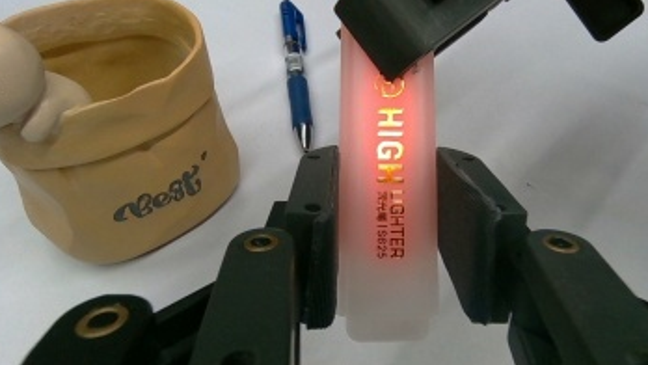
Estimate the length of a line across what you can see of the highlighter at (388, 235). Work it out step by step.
True size ≈ 5.9 cm
Edge pixels: (388, 81), (388, 337)
Size in pixels = 337 - 81 = 256 px
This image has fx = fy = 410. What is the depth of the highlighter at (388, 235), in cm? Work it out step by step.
Depth = focal length · true size / size in pixels = 410 · 5.9 / 256 = 9.4 cm
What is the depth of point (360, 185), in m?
0.094
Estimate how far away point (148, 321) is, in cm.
6.0
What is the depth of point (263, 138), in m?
0.217
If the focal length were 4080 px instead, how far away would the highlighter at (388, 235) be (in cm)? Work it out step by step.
Depth = focal length · true size / size in pixels = 4080 · 5.9 / 256 = 94.0 cm
